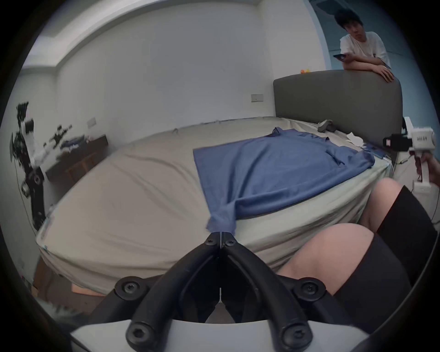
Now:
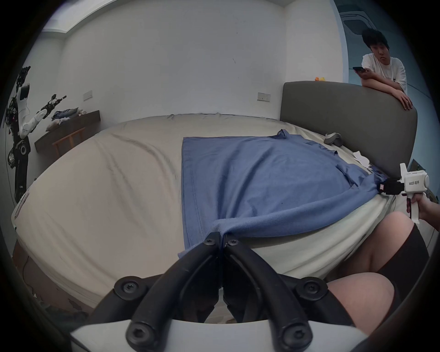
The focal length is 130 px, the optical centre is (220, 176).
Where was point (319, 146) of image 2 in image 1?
[311, 136]
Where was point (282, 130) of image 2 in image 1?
[276, 128]
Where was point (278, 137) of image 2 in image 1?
[273, 135]
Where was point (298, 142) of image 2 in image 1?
[292, 136]
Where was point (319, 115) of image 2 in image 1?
[310, 105]
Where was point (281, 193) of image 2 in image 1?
[275, 179]
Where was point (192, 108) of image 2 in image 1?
[193, 120]
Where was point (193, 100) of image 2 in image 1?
[192, 112]
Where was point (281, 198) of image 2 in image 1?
[276, 182]
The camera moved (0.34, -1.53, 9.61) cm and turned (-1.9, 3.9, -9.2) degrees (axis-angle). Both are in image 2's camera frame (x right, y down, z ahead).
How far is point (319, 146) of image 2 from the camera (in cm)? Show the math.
Same point in image 1: (311, 136)
Lens distortion: too large to triangulate
Estimated depth ≈ 45.6 cm
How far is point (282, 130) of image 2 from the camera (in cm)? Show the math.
Same point in image 1: (276, 128)
Lens distortion: too large to triangulate
Estimated depth ≈ 56.6 cm
